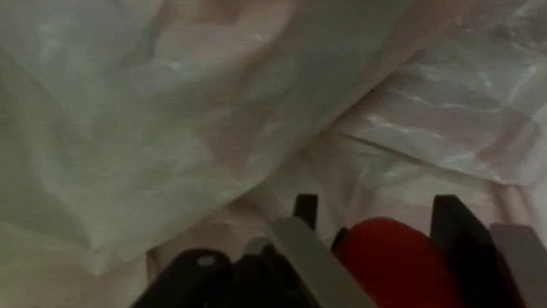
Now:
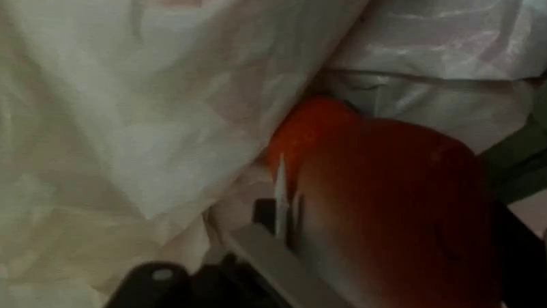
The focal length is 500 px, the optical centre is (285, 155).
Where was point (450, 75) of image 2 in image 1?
[445, 164]
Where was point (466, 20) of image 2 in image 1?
[471, 116]
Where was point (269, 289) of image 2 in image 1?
on the gripper
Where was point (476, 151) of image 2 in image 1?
hidden
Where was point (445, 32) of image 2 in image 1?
[449, 123]
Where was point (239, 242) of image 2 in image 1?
on the gripper
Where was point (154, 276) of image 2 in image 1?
on the gripper
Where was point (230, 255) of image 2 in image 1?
on the gripper
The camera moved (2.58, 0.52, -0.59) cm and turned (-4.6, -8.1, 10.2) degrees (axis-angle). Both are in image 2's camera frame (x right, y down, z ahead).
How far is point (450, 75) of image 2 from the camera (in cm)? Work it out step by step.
Match in image 1: (445, 164)
Lens distortion: small
With the camera's turn undone = (445, 164) rotated by (4.6, 8.1, -10.2) degrees = (523, 86)
Disparity in x = 523 - 450 = 73 px
Pixels from centre = 523 - 285 = 238 px
Depth = (focal length * move right - pixels from centre * move ahead) / disparity = (500 * 2.58 - 238 * (-0.59)) / 73 = (1290 - (-140.42)) / 73 = 1430.42 / 73 = 19.6 cm
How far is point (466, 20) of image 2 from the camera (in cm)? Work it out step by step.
Match in image 1: (471, 116)
Lens distortion: small
With the camera's turn undone = (471, 116) rotated by (4.6, 8.1, -10.2) degrees = (545, 30)
Disparity in x = 545 - 466 = 79 px
Pixels from centre = 545 - 285 = 260 px
Depth = (focal length * move right - pixels from centre * move ahead) / disparity = (500 * 2.58 - 260 * (-0.59)) / 79 = (1290 - (-153.4)) / 79 = 1443.4 / 79 = 18.3 cm
